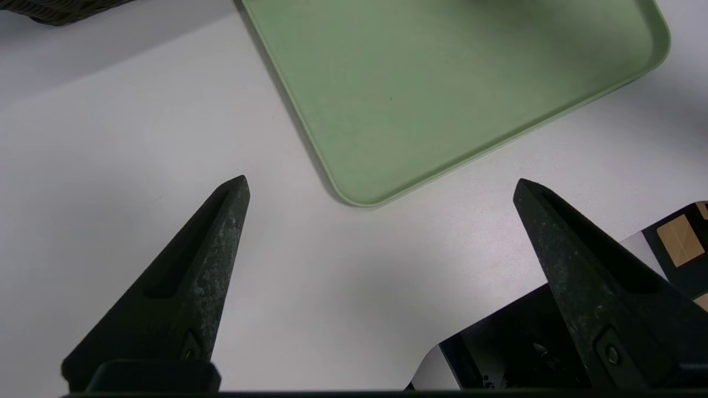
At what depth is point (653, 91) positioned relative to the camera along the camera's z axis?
0.370m

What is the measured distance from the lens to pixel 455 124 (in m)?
0.348

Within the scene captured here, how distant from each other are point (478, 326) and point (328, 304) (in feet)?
0.645

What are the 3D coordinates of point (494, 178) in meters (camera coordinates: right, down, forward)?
(0.138, -0.022, 0.350)

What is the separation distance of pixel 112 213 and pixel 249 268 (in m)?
0.132

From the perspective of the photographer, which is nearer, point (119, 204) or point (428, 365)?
point (119, 204)

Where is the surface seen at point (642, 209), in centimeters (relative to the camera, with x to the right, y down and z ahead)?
(29.6, 0.8, 36.1)

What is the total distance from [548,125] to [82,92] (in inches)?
17.57

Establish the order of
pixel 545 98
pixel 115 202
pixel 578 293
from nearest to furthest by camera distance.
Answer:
pixel 578 293 → pixel 115 202 → pixel 545 98

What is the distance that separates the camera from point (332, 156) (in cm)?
33.6

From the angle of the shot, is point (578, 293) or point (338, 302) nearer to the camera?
point (578, 293)

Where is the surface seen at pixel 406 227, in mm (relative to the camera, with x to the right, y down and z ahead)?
(50, 25, 339)

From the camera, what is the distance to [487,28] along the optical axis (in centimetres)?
35.7

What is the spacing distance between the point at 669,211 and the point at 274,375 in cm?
42.6

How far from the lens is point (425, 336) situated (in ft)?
1.098

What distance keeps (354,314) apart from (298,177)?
0.449ft

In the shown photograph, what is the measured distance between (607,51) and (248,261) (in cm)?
41.9

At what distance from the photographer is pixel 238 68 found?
0.335m

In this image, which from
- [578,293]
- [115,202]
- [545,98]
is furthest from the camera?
[545,98]

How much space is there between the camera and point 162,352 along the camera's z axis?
65 millimetres

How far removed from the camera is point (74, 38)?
1.065 feet

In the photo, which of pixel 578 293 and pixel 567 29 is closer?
pixel 578 293

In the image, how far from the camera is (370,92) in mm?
343
